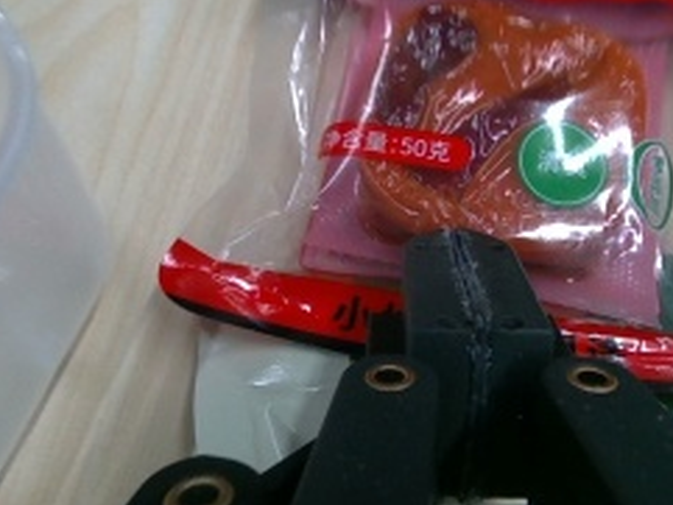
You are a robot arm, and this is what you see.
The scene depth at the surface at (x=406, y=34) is 0.123 meters.
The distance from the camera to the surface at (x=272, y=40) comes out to 0.157 meters.
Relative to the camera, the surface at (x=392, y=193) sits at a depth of 0.111 meters.
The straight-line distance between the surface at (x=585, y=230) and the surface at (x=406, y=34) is 0.054 meters.
